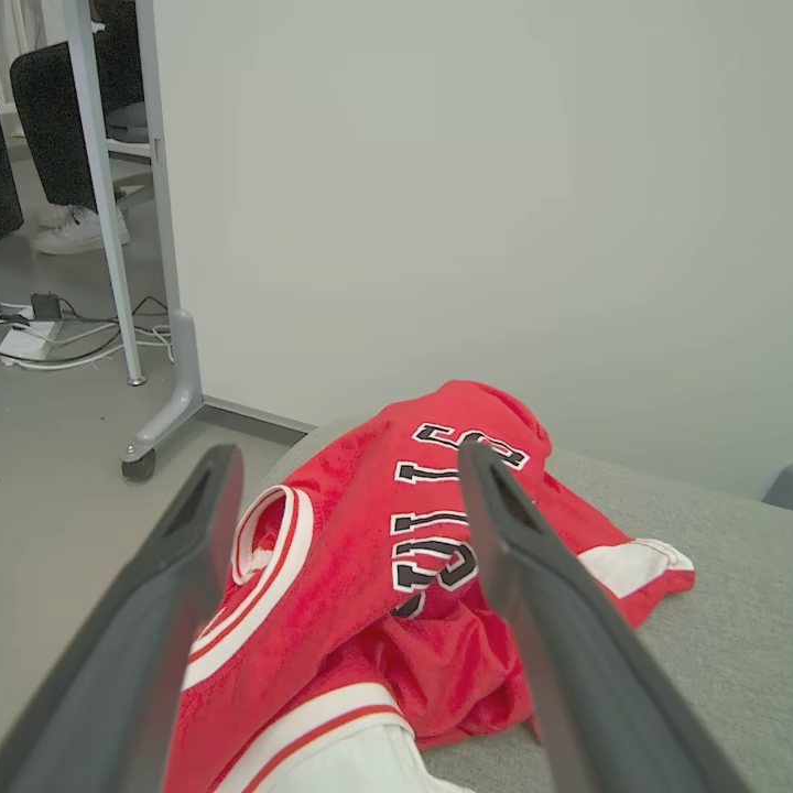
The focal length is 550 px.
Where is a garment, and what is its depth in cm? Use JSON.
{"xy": [351, 642], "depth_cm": 21.9}
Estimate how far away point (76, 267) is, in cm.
157.6
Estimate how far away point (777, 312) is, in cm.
61.5
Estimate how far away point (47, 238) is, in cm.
165.7
